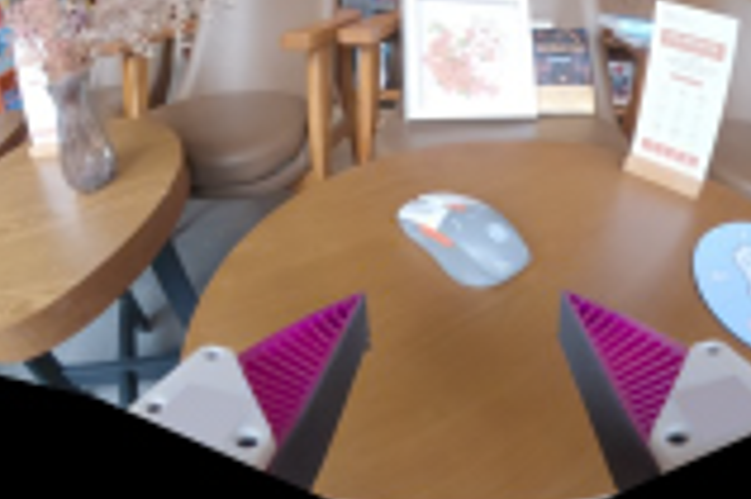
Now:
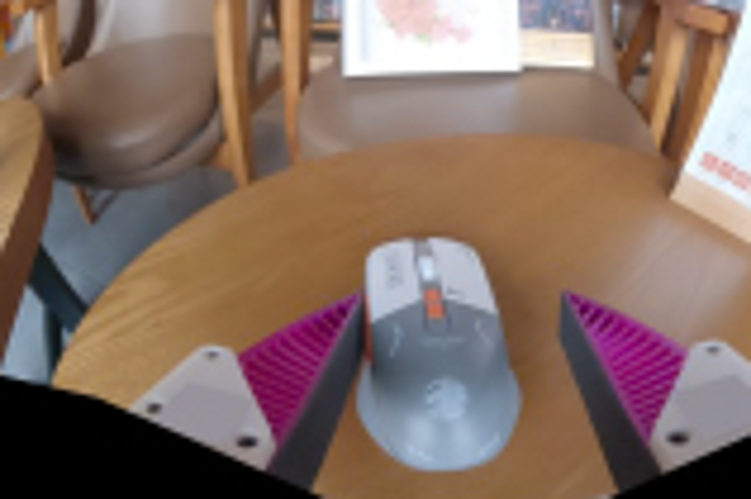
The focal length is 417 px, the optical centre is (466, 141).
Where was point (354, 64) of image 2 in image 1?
[414, 110]
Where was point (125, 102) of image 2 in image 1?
[228, 134]
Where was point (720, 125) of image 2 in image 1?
[649, 120]
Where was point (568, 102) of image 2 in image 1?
[572, 135]
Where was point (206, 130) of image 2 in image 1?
[296, 160]
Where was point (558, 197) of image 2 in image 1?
[550, 168]
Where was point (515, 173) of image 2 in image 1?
[524, 157]
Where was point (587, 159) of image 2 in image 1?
[570, 151]
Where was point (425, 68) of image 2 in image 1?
[466, 115]
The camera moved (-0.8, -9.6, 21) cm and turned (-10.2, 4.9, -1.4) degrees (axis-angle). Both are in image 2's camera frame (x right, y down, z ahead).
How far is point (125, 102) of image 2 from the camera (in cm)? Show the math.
Same point in image 1: (228, 134)
Lens distortion: too large to triangulate
Depth ≈ 49.5 cm
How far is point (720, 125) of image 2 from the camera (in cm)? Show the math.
Same point in image 1: (649, 120)
Lens distortion: too large to triangulate
Depth ≈ 27.3 cm
